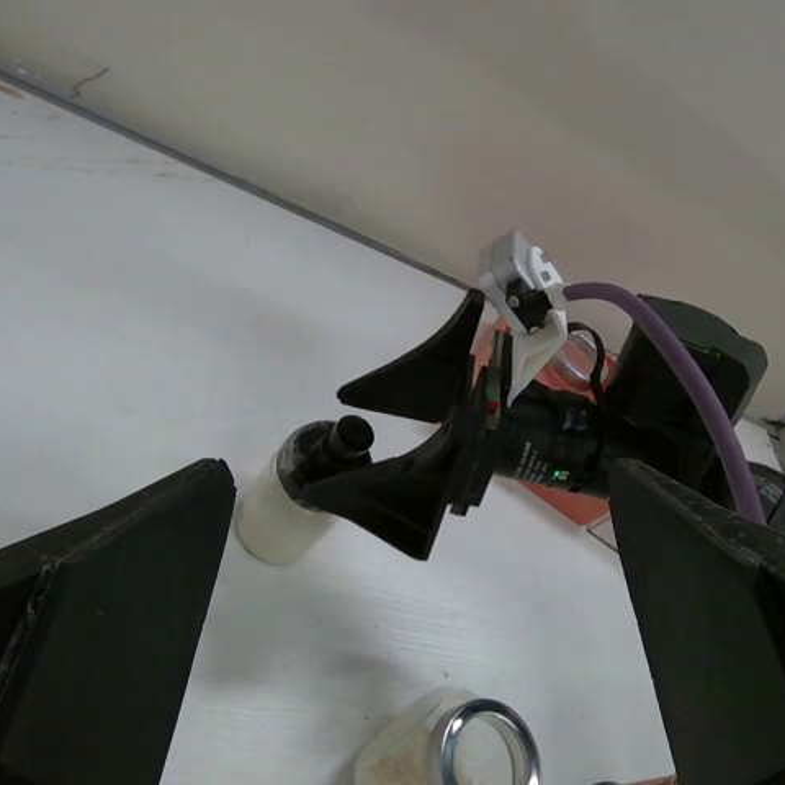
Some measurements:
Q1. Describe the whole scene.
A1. A white tabletop meets a plain pale wall, and a black robotic gripper with a purple cable reaches in from the right beside a pale bottle with a black top. A clear glass jar with a silver rim sits near the bottom, and something red or orange is partly hidden behind the robot arm. Two dark gripper fingers frame the view on the left and right.

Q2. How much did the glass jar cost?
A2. The photo can't show what the jar cost.

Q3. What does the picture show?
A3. A black robotic gripper reaches towards a small bottle with a black top on a white surface, seen from between another gripper's dark fingers.

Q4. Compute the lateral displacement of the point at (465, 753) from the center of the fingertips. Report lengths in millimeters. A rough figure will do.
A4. 17 mm right

